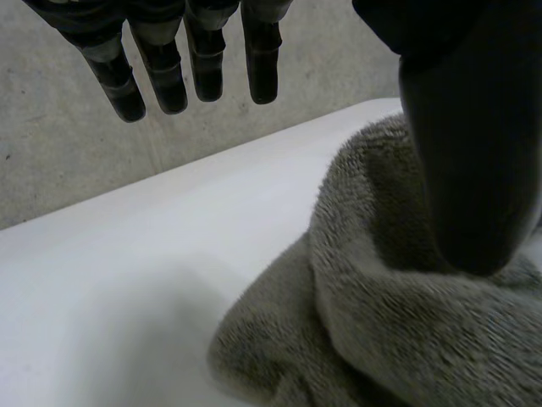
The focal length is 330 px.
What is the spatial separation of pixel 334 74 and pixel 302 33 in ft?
0.45

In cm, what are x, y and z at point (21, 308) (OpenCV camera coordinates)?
(-23.9, 9.7, 31.4)

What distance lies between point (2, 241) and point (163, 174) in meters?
0.26

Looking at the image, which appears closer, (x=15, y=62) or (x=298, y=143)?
(x=15, y=62)

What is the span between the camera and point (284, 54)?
74.3 cm

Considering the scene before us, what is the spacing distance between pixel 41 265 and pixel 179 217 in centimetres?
16.5

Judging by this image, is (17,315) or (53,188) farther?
(53,188)

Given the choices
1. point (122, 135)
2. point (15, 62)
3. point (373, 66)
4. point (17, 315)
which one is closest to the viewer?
point (17, 315)

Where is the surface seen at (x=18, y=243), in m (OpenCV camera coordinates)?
(-0.343, 0.051, 0.446)

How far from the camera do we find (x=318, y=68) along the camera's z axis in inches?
32.01

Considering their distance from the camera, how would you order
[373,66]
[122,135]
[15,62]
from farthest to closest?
[373,66]
[122,135]
[15,62]

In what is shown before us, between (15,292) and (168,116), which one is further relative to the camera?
(168,116)

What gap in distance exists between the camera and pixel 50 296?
0.33 m

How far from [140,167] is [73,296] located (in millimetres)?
331

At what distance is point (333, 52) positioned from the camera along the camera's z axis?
83.2 centimetres

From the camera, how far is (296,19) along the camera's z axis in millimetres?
742

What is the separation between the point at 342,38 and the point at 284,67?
0.683ft

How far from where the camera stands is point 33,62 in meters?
0.48

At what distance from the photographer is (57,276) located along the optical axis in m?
0.35

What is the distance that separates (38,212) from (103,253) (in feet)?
0.75

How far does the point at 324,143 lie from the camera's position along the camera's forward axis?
24.97 inches

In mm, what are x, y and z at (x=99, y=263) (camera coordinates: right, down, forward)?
(-191, 63, 366)

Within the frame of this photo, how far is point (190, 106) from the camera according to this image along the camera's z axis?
2.095 ft
